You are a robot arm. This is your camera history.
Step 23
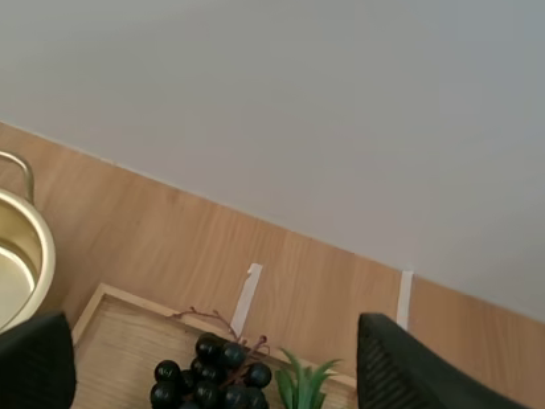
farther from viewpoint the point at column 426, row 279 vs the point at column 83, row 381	The point at column 426, row 279.
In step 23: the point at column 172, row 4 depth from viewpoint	400 millimeters.
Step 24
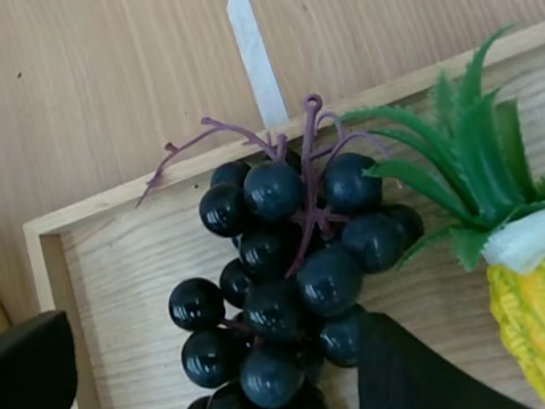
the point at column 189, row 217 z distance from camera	237 millimeters.
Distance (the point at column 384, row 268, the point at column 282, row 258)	37 millimeters.
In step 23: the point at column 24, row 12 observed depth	443 millimeters.
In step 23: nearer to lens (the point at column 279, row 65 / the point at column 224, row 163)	The point at column 279, row 65.
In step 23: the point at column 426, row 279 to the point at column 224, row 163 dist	261 millimeters.
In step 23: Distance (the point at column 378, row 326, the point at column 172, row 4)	360 millimeters.
